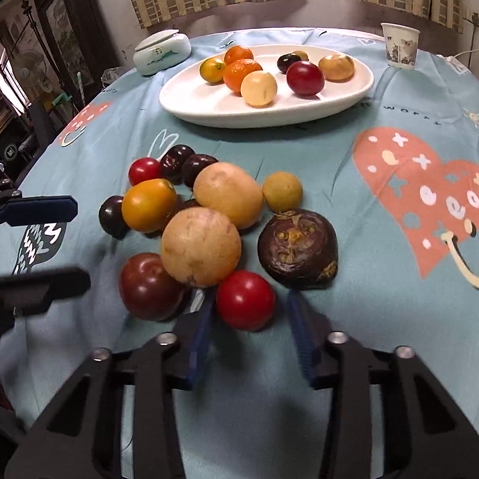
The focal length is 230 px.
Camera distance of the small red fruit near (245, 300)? 10.4 cm
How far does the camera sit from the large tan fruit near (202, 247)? 10.1 cm
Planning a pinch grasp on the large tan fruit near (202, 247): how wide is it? 4.0 cm
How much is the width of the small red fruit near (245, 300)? 3.0 cm
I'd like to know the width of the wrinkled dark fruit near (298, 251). 4.2 cm
